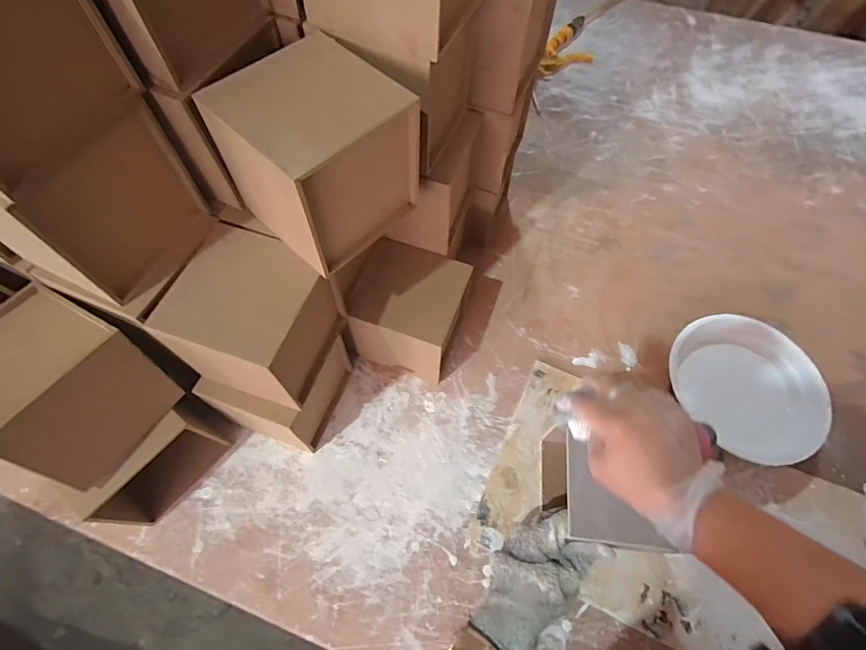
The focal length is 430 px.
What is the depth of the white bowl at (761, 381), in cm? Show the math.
Endpoints: (672, 389), (828, 390)
Actual size ≈ 18.8 cm
Size in pixels = √((828 - 672)² + (390 - 389)²) = 156 px
Depth = focal length · actual size / size in pixels = 430 · 18.8 / 156 = 51.8 cm
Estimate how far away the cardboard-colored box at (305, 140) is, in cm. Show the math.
Endpoints: (254, 63), (352, 255)
Actual size ≈ 17.2 cm
Size in pixels = √((352 - 254)² + (255 - 63)²) = 216 px
Depth = focal length · actual size / size in pixels = 430 · 17.2 / 216 = 34.2 cm
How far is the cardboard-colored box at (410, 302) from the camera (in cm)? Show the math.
Endpoints: (421, 248), (384, 365)
Actual size ≈ 14.8 cm
Size in pixels = √((421 - 384)² + (365 - 248)²) = 123 px
Depth = focal length · actual size / size in pixels = 430 · 14.8 / 123 = 51.7 cm
